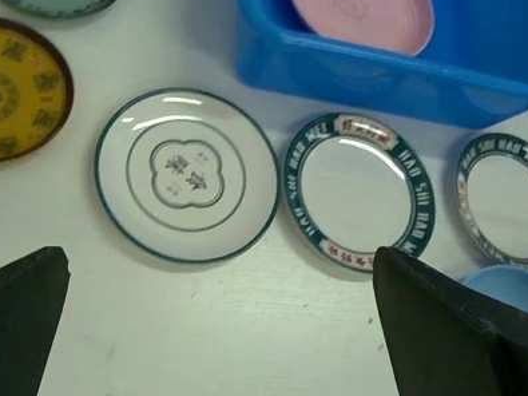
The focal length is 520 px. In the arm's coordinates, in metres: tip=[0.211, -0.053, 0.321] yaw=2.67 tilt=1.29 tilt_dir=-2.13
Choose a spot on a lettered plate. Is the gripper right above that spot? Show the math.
Lettered plate: pixel (356, 182)
Where the gripper would land: (130, 361)
Offset right in the image ≈ 0.225 m
Offset up in the image ≈ 0.191 m
Image right, in the arm's axes = (cos(yaw), sin(yaw)) = (cos(2.67), sin(2.67)) = (-0.891, 0.454)
Image up, in the arm's axes = (-sin(yaw), cos(yaw)) = (-0.454, -0.891)
Move = offset right × image right + offset up × image up = 0.225 × (-0.891, 0.454) + 0.191 × (-0.454, -0.891) = (-0.287, -0.068) m
Goal = tip + move = (0.211, -0.053) + (-0.287, -0.068) = (-0.076, -0.121) m
Length of the move = √((-0.287)² + (-0.068)²) = 0.295 m
Lined up (within 0.02 m)? 0.295 ≥ 0.02, so no
